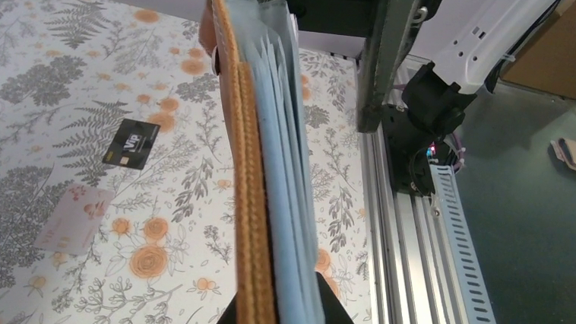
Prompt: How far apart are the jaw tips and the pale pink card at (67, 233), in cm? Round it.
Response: 36

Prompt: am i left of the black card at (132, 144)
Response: no

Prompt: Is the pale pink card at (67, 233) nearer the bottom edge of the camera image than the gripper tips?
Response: no

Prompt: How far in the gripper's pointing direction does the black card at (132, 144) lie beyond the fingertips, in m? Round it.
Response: 0.35

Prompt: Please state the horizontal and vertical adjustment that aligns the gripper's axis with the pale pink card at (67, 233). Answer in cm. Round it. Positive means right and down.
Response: [-24, 14]

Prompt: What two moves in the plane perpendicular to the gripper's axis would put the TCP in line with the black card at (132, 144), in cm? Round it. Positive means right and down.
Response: [-21, 9]

